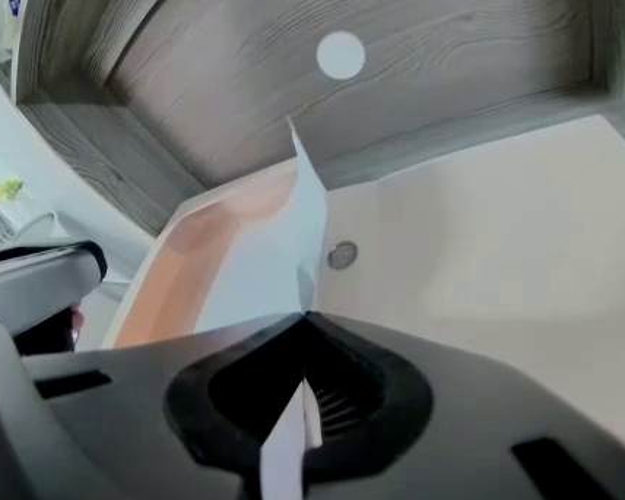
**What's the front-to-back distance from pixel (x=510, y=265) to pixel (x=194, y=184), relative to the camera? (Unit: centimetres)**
23cm.

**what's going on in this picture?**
a dark gripper is holding a thin, pale sheet-like thing over a light-coloured surface with a small round metallic piece, next to grey wood-grain panels.

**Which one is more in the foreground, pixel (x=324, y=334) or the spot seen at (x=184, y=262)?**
Pixel (x=324, y=334).

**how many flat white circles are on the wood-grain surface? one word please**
one

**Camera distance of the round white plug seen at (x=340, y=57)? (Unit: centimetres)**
17cm.

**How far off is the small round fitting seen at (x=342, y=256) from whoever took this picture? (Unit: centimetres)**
19cm.

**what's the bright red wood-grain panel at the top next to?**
the wood-grain panel is actually grey, and it's next to the pale surface.

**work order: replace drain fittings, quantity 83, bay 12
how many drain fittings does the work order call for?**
83 drain fittings

